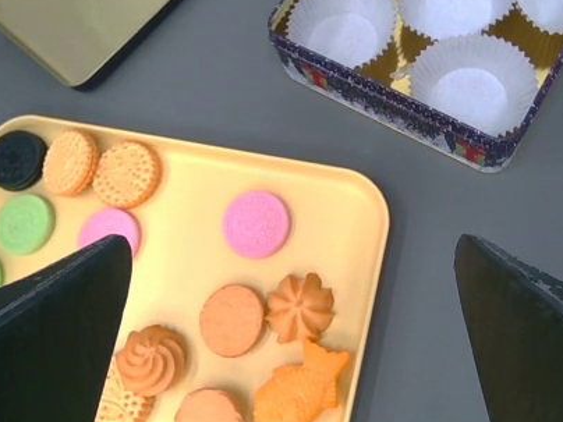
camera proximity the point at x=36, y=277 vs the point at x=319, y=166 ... point at x=36, y=277
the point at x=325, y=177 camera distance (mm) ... 357
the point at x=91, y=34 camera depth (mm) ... 435
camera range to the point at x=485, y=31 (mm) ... 330
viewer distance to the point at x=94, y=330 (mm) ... 127
